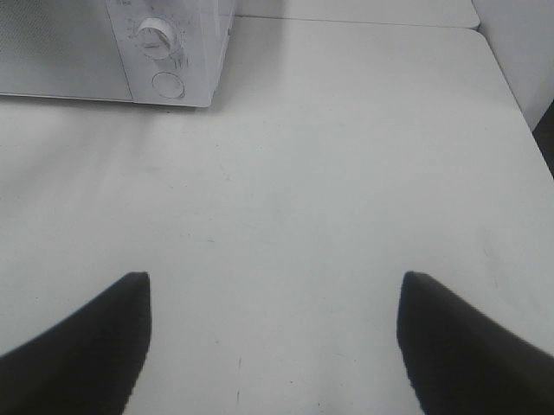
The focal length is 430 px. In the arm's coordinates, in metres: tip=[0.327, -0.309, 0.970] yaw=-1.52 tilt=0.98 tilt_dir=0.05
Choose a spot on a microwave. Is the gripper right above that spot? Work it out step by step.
Microwave: pixel (132, 51)
Going straight down, the gripper lands: below the image
Error right in the image: about -0.146 m
Error up in the image: about 0.346 m
Image right, in the arm's axes = (cos(yaw), sin(yaw)) = (cos(-1.52), sin(-1.52)) = (0.051, -0.999)
Image up, in the arm's axes = (-sin(yaw), cos(yaw)) = (0.999, 0.051)
Move = error right * image right + error up * image up = -0.146 * (0.051, -0.999) + 0.346 * (0.999, 0.051) = (0.338, 0.163) m
Goal = tip + move = (0.327, -0.309) + (0.338, 0.163) = (0.665, -0.146) m
Length of the move = sqrt(0.338^2 + 0.163^2) = 0.375 m
Lined up (within 0.02 m)? 0.375 >= 0.02, so no
